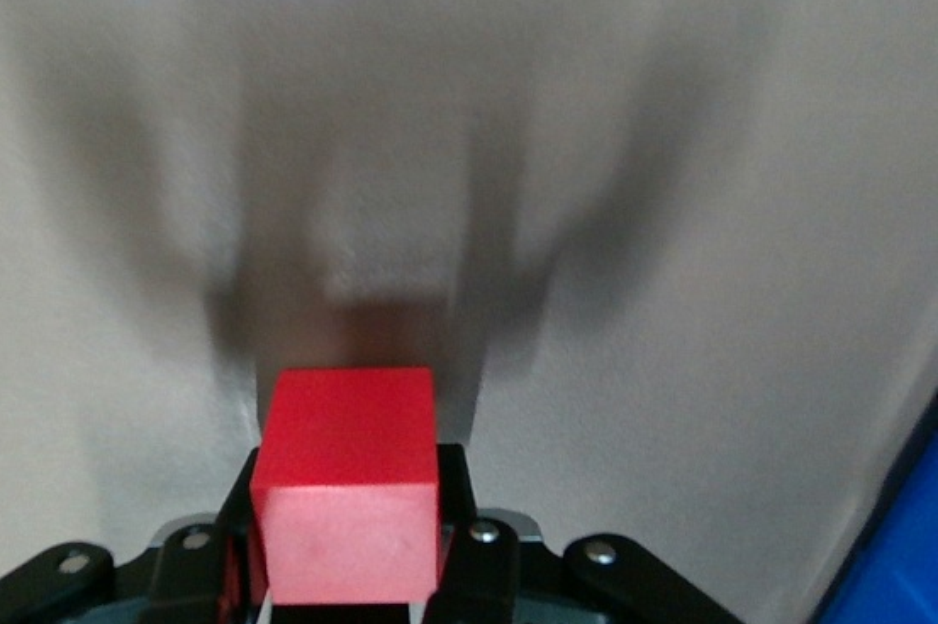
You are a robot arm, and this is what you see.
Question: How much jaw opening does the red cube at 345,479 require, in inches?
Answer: 1.4 in

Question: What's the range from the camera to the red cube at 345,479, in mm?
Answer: 124 mm

